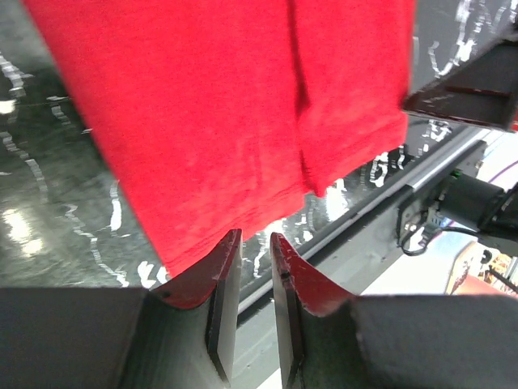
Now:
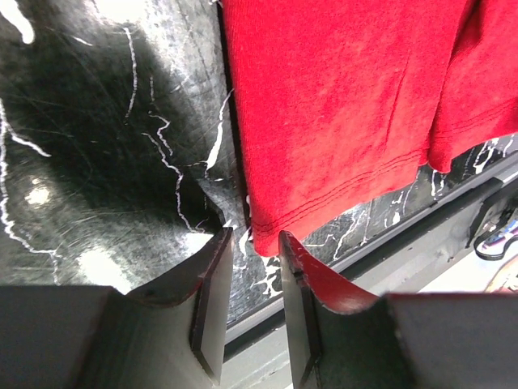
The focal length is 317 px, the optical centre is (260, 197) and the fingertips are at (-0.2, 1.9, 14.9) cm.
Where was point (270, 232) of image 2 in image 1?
[176, 266]
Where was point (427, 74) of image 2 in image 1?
[280, 132]
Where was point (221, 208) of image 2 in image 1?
[134, 254]
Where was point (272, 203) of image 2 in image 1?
[170, 246]
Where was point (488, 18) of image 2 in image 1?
[312, 91]
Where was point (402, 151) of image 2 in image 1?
[281, 187]
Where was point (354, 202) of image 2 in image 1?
[251, 231]
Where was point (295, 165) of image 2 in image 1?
[183, 216]
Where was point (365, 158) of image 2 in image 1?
[247, 199]
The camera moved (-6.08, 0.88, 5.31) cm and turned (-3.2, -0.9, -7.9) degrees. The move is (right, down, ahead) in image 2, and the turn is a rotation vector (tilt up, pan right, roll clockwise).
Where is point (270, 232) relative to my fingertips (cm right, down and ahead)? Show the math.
Match in image 1: (176, 266)
Lens distortion: small
Without the rotation = (176, 266) rotated by (3.2, 0.9, 7.9) degrees = (175, 236)
Parallax in x = 175 − 270 = -95 px
Pixels from centre = 175 − 260 = -85 px
Depth = (focal length × move right − pixels from centre × move ahead) / parallax = (317 × (-6.08) − (-85) × 5.31) / (-95) = (-1927.36 − (-451.35)) / (-95) = -1476.01 / (-95) = 15.5 cm
Right of the camera = (x − centre x) × depth / focal length = (270 − 260) × 15.5 / 317 = 0.5 cm
Down from the camera = (y − centre y) × depth / focal length = (232 − 197) × 15.5 / 317 = 1.7 cm
From the fingertips = (right, down, depth) − fingertips = (0.5, 1.7, 15.5) − (-0.2, 1.9, 14.9) = (0.7, -0.2, 0.6) cm
Is that point where the fingertips would close? maybe
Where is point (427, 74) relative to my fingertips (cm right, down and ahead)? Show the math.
Match in image 1: (280, 132)
Lens distortion: small
Without the rotation = (280, 132) rotated by (3.2, 0.9, 7.9) degrees = (295, 117)
Parallax in x = 295 − 427 = -132 px
Pixels from centre = 295 − 260 = 35 px
Depth = (focal length × move right − pixels from centre × move ahead) / parallax = (317 × (-6.08) − 35 × 5.31) / (-132) = (-1927.36 − 185.85) / (-132) = -2113.21 / (-132) = 16.0 cm
Right of the camera = (x − centre x) × depth / focal length = (427 − 260) × 16.0 / 317 = 8.4 cm
Down from the camera = (y − centre y) × depth / focal length = (74 − 197) × 16.0 / 317 = -6.2 cm
From the fingertips = (right, down, depth) − fingertips = (8.4, -6.2, 16.0) − (-0.2, 1.9, 14.9) = (8.6, -8.1, 1.1) cm
Is that point where the fingertips would close? no
